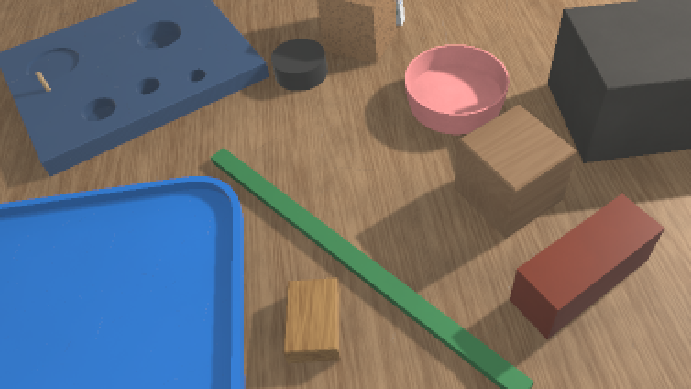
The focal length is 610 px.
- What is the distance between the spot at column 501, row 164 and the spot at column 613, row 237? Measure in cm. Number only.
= 8.6
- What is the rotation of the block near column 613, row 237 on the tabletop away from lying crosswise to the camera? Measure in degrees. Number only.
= 33
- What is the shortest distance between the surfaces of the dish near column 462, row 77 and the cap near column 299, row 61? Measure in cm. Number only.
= 7.8
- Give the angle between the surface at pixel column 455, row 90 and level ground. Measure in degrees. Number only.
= 0
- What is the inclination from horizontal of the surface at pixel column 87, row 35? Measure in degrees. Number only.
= 0
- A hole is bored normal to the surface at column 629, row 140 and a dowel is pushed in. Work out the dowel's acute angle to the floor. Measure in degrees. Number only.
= 0
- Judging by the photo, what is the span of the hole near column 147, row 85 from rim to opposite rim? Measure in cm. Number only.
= 2.1
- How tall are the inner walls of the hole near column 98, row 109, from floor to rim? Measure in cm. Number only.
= 1.1
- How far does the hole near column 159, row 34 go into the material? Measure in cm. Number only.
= 1.6
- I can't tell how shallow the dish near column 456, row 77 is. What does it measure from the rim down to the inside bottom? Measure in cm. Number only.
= 2.0
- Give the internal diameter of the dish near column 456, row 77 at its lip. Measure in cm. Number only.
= 8.5
